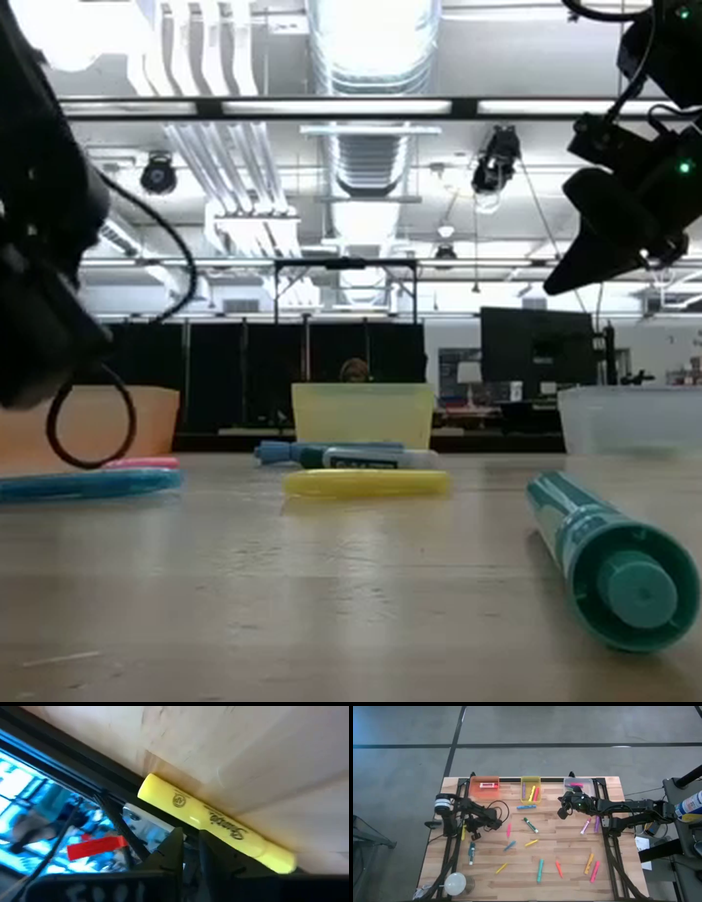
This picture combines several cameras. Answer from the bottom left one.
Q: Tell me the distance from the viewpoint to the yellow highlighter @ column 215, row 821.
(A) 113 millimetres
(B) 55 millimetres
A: (A)
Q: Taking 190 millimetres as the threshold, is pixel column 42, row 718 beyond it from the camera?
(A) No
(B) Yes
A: (A)
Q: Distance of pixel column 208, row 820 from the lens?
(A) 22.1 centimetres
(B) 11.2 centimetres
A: (B)
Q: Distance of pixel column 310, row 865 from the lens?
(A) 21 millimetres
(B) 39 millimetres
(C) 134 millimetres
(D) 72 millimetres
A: (C)
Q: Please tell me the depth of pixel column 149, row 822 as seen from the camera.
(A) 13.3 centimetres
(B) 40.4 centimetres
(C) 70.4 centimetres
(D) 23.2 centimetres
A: (A)
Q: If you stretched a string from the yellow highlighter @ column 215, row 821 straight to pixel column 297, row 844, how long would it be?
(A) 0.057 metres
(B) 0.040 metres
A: (A)
